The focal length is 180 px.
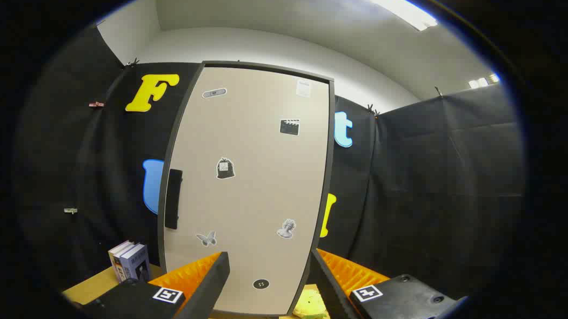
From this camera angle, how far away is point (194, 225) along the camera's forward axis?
0.329 m

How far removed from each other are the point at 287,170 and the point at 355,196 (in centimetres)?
73.9

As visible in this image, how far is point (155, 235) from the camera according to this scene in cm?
59.0

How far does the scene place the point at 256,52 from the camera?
102.4cm

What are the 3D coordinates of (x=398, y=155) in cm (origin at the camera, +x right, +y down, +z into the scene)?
(64.3, -4.4, 84.8)

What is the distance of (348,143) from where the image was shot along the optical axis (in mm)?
1006

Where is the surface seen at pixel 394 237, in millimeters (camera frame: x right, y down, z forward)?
(582, 432, 692)

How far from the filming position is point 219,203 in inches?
13.82

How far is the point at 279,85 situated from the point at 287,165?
0.801ft

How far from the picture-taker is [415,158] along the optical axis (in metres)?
0.736

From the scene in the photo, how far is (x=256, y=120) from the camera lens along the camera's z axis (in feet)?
1.315

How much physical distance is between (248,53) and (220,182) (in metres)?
1.115

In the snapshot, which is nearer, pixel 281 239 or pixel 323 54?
pixel 281 239

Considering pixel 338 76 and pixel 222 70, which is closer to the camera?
pixel 222 70

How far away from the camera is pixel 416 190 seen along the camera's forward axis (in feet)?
2.237

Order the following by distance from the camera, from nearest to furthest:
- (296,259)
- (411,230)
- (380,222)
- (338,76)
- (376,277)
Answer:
(376,277) → (296,259) → (411,230) → (380,222) → (338,76)

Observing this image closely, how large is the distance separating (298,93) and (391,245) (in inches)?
35.45
